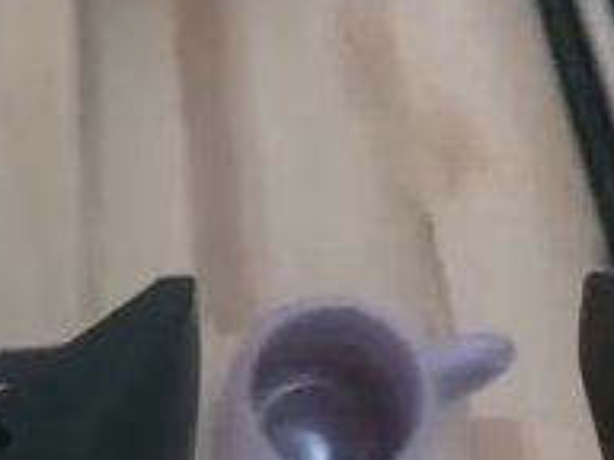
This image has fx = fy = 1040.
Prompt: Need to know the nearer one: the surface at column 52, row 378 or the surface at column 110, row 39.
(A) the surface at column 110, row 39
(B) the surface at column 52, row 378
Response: (B) the surface at column 52, row 378

